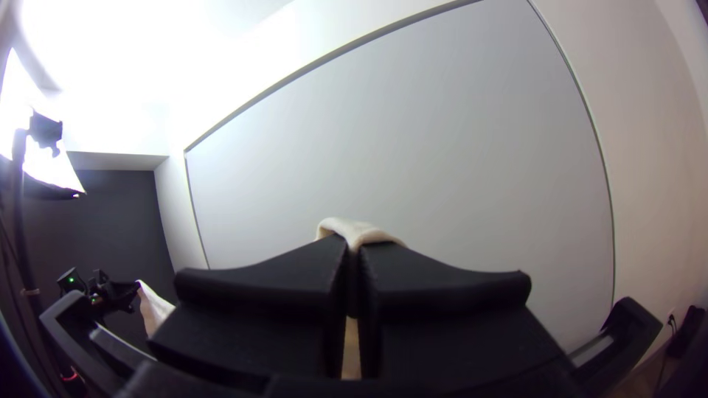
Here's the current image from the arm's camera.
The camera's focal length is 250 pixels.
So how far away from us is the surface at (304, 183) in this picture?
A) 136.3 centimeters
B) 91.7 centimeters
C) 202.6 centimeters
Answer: B
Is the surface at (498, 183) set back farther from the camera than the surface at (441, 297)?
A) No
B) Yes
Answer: B
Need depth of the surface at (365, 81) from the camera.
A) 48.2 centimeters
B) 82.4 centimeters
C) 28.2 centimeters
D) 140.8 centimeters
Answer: B
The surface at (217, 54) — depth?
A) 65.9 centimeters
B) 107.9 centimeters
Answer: B
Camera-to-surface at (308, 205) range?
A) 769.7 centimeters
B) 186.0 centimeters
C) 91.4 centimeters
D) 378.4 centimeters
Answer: C
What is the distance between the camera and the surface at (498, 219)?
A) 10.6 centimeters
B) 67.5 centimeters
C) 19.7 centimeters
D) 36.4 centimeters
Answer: B
